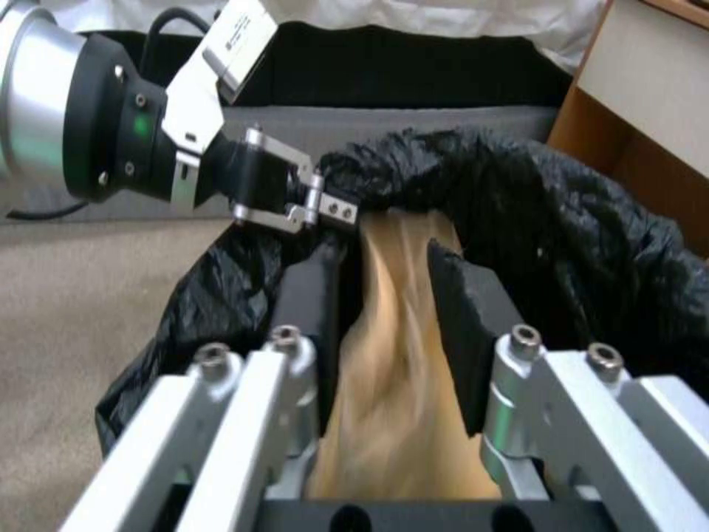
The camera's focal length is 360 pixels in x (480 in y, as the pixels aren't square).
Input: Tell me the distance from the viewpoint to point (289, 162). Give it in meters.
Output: I'd estimate 0.229 m.
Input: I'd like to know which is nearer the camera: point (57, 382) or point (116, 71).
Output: Point (116, 71) is nearer.
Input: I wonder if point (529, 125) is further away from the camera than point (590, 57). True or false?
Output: True
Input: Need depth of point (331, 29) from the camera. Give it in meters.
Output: Approximately 0.613 m.
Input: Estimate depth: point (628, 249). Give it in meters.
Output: Depth: 0.186 m.
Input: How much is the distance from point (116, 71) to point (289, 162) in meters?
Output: Best guess: 0.096 m.
